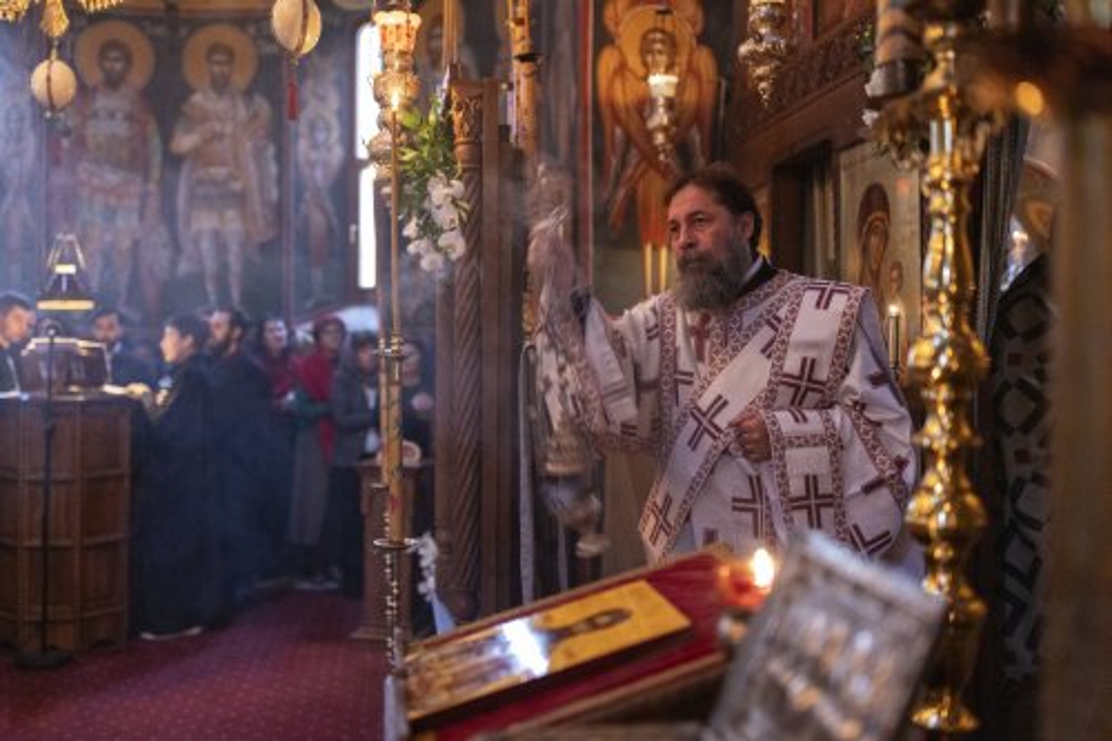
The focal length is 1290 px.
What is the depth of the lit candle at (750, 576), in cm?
144.5
